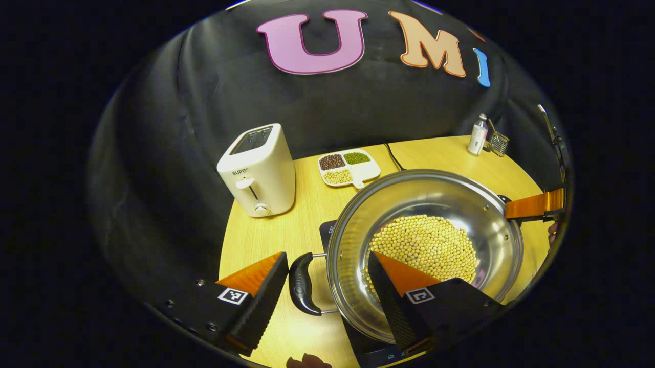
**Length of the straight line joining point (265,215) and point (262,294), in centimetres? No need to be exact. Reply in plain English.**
The distance separating point (265,215) and point (262,294) is roughly 28 cm.

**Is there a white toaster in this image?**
Yes

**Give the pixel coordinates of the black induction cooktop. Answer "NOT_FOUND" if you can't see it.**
(327,228)

